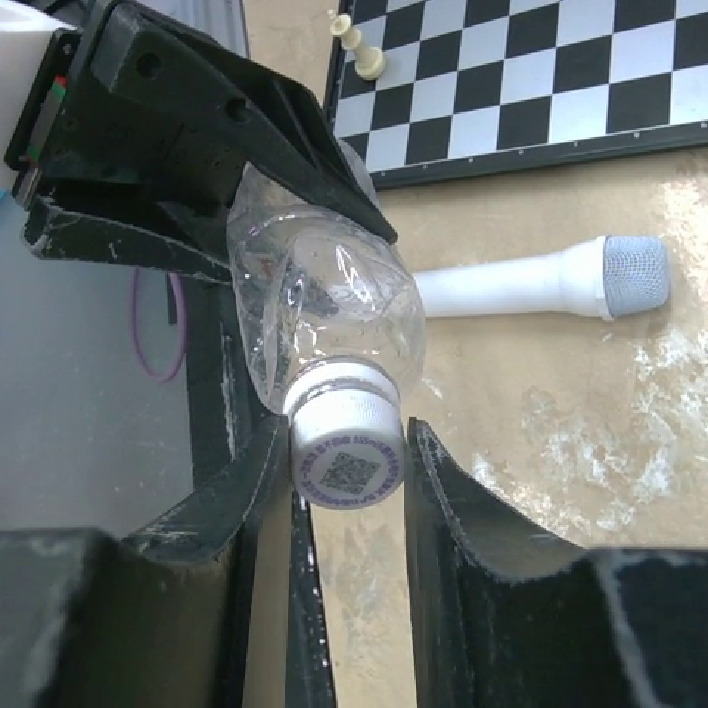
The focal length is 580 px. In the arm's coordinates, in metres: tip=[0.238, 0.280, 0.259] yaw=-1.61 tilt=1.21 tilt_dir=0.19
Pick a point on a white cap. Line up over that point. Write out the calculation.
White cap: pixel (347, 431)
Spot straight below the gripper: (558, 485)
Offset right in the picture ≈ 0.009 m (measured in the arm's xy plane; from this camera angle, the point appears left of the landing spot)
Offset up in the picture ≈ -0.003 m
Picture right, in the arm's axes = (cos(yaw), sin(yaw)) = (cos(-1.61), sin(-1.61)) = (-0.039, -0.999)
Picture up, in the arm's axes = (-sin(yaw), cos(yaw)) = (0.999, -0.039)
Move = offset right × picture right + offset up × picture up = 0.009 × (-0.039, -0.999) + (-0.003) × (0.999, -0.039) = (-0.003, -0.009) m
Target = tip + move = (0.238, 0.280) + (-0.003, -0.009) = (0.235, 0.271) m
Length of the move = √((-0.003)² + (-0.009)²) = 0.009 m
Lined up already (within 0.02 m)? 0.009 < 0.02, so yes
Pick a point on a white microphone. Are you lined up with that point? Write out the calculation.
White microphone: pixel (608, 276)
Spot straight below the gripper: (558, 485)
Offset right in the picture ≈ 0.047 m
Offset up in the picture ≈ 0.107 m
Picture right, in the arm's axes = (cos(yaw), sin(yaw)) = (cos(-1.61), sin(-1.61)) = (-0.039, -0.999)
Picture up, in the arm's axes = (-sin(yaw), cos(yaw)) = (0.999, -0.039)
Move = offset right × picture right + offset up × picture up = 0.047 × (-0.039, -0.999) + 0.107 × (0.999, -0.039) = (0.105, -0.051) m
Target = tip + move = (0.238, 0.280) + (0.105, -0.051) = (0.343, 0.229) m
Length of the move = √(0.105² + (-0.051)²) = 0.117 m
Lined up (within 0.02 m)? 0.117 ≥ 0.02, so no
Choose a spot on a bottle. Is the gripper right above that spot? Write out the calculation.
Bottle: pixel (331, 309)
Spot straight below the gripper: (558, 485)
Offset right in the picture ≈ -0.007 m
Offset up in the picture ≈ 0.036 m
Picture right, in the arm's axes = (cos(yaw), sin(yaw)) = (cos(-1.61), sin(-1.61)) = (-0.039, -0.999)
Picture up, in the arm's axes = (-sin(yaw), cos(yaw)) = (0.999, -0.039)
Move = offset right × picture right + offset up × picture up = -0.007 × (-0.039, -0.999) + 0.036 × (0.999, -0.039) = (0.036, 0.006) m
Target = tip + move = (0.238, 0.280) + (0.036, 0.006) = (0.274, 0.286) m
Length of the move = √(0.036² + 0.006²) = 0.036 m
Lined up (within 0.02 m)? 0.036 ≥ 0.02, so no
